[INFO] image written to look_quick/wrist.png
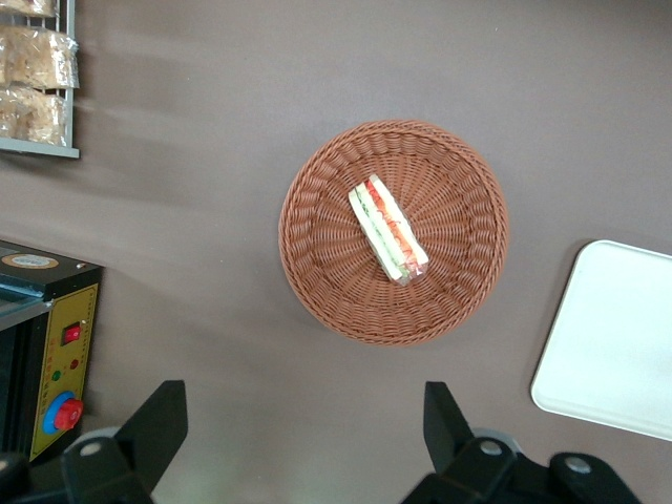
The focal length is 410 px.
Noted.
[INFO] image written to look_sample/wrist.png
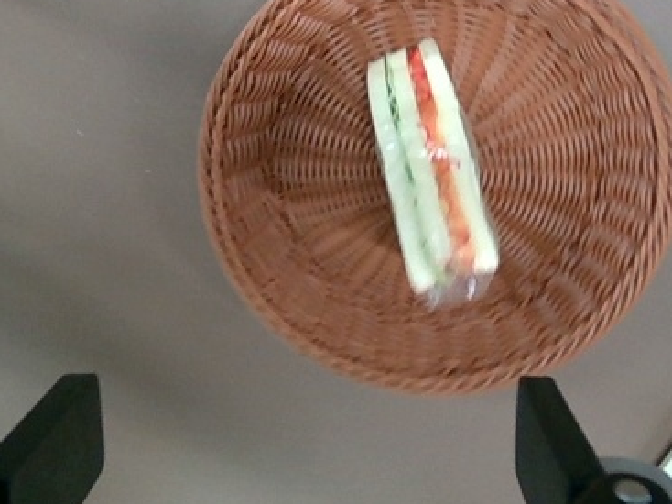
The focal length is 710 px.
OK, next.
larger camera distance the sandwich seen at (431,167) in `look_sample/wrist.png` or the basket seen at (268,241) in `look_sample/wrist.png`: the basket
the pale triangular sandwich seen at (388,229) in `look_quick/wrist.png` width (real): 2 inches
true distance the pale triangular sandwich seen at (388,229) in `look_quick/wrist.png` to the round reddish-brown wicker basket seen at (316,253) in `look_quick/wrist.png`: 5 inches
